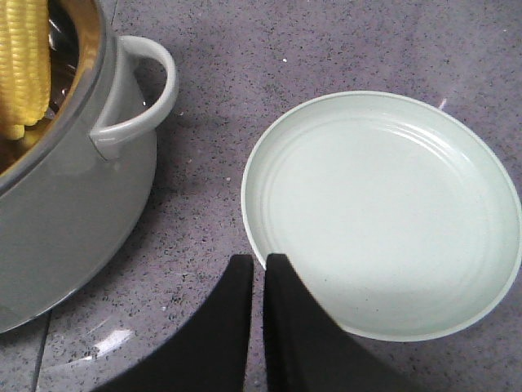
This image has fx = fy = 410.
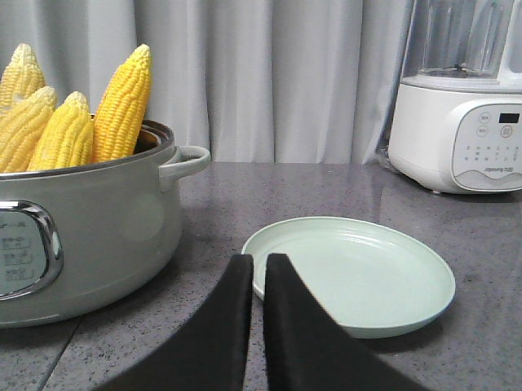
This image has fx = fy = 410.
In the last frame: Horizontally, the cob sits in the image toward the left.
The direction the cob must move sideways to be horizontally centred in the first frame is right.
